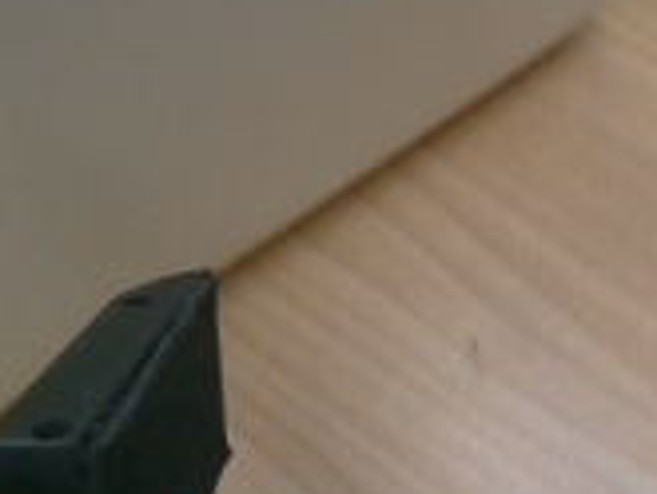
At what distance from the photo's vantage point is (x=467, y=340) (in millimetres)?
190

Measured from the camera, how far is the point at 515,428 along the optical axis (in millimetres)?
178

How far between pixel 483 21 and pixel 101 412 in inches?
6.21

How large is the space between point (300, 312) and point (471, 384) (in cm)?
4.0

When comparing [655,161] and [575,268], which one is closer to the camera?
[575,268]

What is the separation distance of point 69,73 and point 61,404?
70 millimetres

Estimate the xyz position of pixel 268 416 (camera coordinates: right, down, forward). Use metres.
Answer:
(-0.011, 0.034, 0.177)

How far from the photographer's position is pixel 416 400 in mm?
181

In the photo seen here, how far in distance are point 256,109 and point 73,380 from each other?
3.75 inches

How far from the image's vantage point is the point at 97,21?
12.6 centimetres

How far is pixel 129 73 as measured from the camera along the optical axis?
0.447 ft

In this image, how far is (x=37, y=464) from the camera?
0.216ft

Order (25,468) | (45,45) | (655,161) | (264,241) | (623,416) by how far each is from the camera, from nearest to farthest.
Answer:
(25,468), (45,45), (623,416), (264,241), (655,161)

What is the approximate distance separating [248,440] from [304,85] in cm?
7.0

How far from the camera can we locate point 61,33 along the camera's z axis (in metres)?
0.123

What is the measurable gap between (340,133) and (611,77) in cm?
9.9

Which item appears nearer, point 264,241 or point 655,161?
point 264,241

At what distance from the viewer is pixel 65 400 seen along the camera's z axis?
0.072m

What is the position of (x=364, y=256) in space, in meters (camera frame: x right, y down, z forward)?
(0.009, 0.002, 0.201)

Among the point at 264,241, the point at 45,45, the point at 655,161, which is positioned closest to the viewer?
the point at 45,45

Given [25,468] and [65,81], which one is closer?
[25,468]

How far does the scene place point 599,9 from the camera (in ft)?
0.855

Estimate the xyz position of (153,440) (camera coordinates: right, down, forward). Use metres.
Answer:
(-0.015, 0.017, 0.077)
